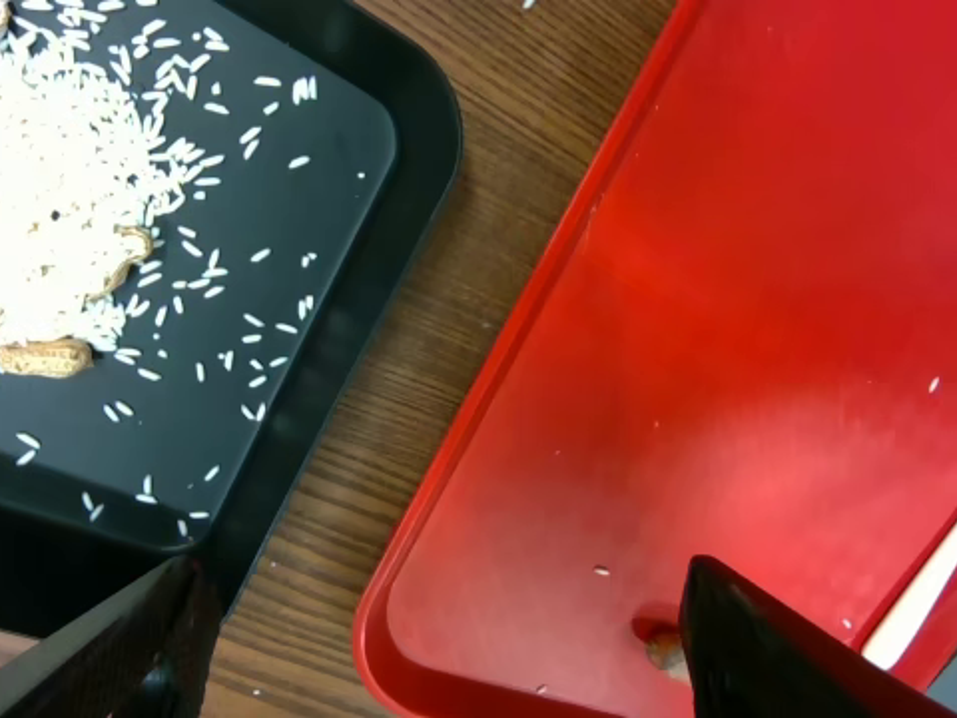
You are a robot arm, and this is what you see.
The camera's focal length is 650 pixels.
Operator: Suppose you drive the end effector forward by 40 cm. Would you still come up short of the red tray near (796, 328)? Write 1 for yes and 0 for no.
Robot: 0
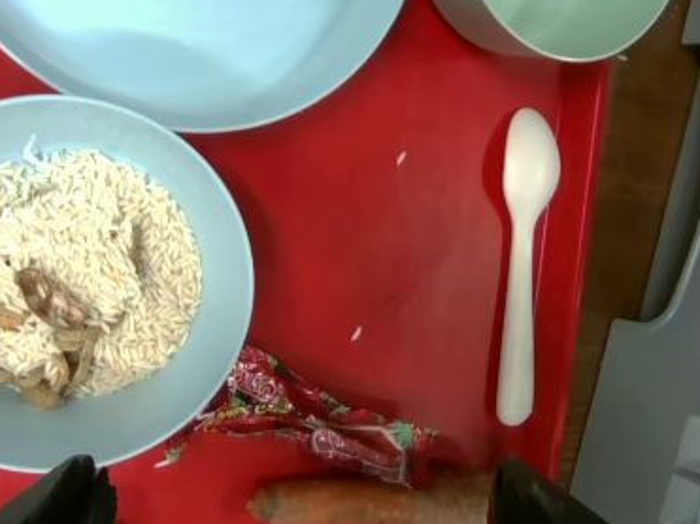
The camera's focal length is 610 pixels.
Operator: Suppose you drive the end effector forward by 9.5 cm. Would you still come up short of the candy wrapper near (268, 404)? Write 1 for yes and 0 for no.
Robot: 1
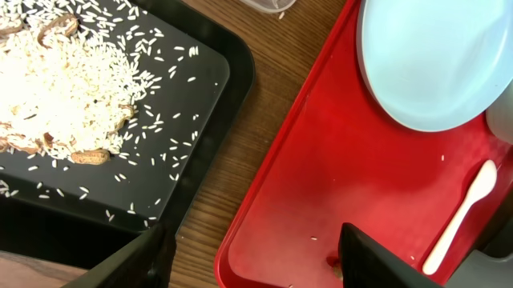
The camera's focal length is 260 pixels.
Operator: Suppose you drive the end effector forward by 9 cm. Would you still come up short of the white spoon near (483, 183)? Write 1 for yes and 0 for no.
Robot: 1
